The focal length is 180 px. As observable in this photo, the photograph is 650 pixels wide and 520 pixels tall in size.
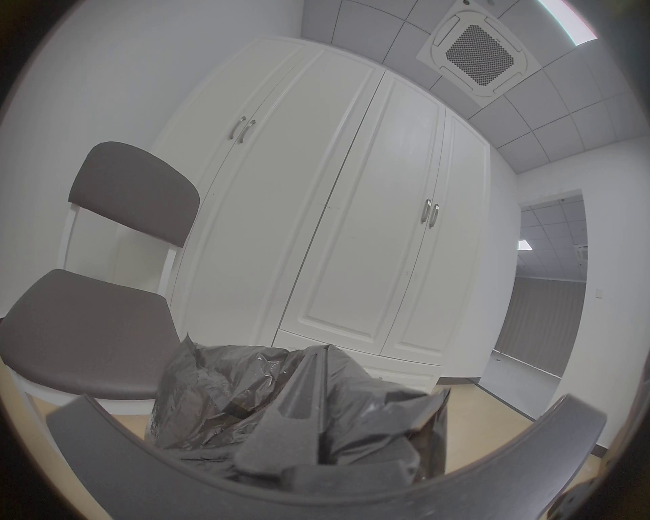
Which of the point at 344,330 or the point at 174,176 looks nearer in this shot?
the point at 174,176

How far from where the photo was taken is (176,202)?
0.398 metres

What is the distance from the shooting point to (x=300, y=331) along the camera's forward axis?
56.8cm

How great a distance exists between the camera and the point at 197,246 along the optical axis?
1.673 feet

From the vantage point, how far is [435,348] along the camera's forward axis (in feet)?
2.170

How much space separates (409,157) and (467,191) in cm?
36.3

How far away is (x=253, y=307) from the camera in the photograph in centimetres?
54.3

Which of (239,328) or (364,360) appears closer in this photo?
(239,328)

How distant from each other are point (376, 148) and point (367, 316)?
64.3cm

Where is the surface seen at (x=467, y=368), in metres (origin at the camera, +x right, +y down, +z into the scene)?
(1.558, 1.182, 1.388)

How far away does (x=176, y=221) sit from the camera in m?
0.408

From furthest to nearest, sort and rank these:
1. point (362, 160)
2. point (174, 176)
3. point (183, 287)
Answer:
point (362, 160) → point (183, 287) → point (174, 176)

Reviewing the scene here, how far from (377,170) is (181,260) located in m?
0.774

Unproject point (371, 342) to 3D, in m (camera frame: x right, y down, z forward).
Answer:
(0.176, 0.304, 0.610)

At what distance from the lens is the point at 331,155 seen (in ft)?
1.882

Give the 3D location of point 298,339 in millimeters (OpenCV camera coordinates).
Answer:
(-90, 266, 565)

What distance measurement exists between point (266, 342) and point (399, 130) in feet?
3.255

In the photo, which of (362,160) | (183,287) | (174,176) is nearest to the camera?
(174,176)

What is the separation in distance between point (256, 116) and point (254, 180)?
11.04 inches

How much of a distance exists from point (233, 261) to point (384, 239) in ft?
1.706

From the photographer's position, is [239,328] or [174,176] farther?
[239,328]

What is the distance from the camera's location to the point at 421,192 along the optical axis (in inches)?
24.94

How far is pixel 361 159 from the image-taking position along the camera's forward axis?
591 millimetres
